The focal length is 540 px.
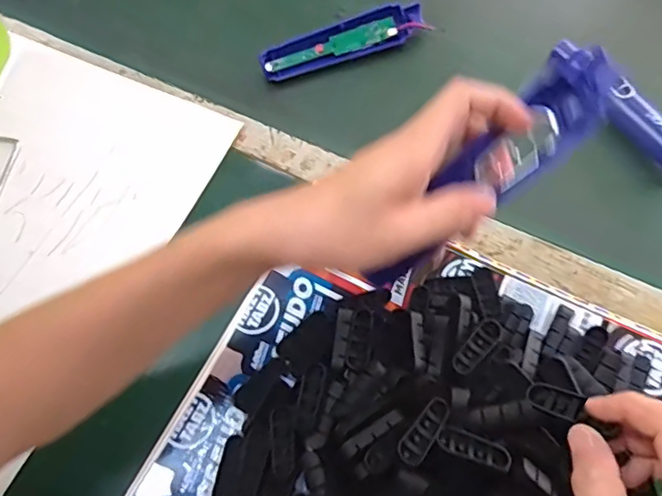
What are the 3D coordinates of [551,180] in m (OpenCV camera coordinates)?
(0.226, -0.069, 0.559)

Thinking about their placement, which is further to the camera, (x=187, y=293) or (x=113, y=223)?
(x=113, y=223)

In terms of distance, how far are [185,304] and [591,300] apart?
0.326m

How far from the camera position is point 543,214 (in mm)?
567

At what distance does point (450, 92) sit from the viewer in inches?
10.87

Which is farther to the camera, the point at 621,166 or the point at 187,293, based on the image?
the point at 621,166

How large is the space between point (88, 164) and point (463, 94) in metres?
0.364

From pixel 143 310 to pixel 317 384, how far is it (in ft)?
0.482

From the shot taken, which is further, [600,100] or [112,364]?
[112,364]

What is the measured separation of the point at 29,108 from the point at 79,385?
0.345 meters

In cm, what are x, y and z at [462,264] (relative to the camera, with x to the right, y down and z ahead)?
(10.8, 1.3, 44.8)

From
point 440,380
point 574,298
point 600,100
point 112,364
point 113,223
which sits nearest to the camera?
point 600,100

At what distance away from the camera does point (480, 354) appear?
385 millimetres

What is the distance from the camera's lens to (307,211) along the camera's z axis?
274 mm

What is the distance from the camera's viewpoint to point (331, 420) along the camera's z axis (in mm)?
385

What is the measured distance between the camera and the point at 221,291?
301 mm

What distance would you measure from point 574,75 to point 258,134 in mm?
302

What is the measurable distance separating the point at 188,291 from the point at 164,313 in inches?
0.86

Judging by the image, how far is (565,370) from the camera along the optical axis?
380 mm

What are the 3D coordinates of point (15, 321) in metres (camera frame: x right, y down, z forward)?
(-0.176, 0.041, 0.305)

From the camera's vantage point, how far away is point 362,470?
35.2cm

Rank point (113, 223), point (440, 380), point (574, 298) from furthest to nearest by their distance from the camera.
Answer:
point (113, 223) → point (574, 298) → point (440, 380)

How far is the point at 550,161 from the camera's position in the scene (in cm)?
29.8
